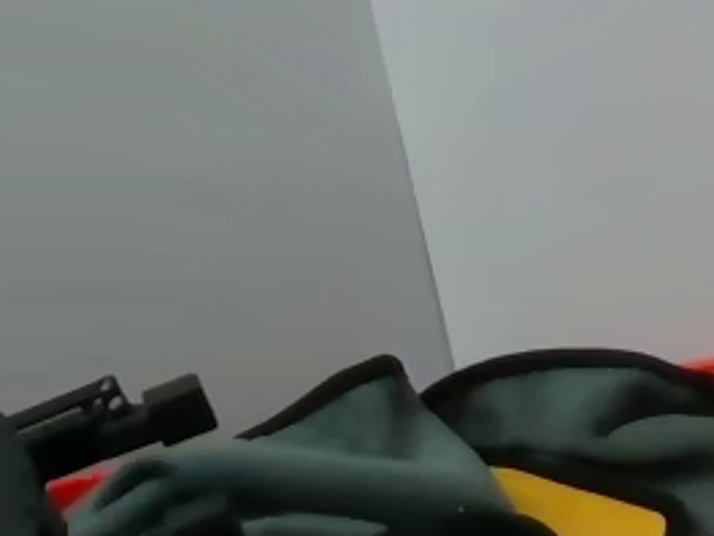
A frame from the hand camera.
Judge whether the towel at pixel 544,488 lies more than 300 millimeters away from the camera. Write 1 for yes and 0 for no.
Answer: 1
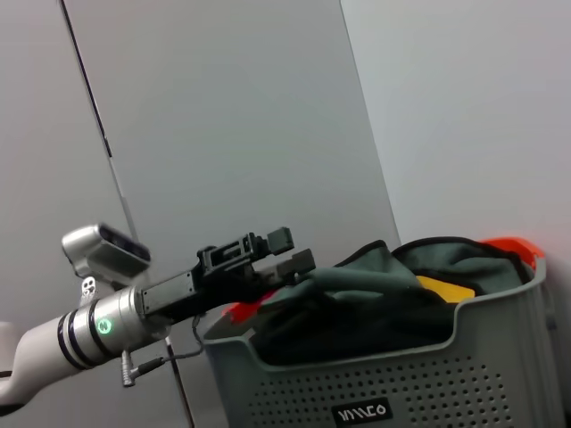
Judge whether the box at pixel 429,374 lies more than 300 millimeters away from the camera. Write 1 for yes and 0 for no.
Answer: 1
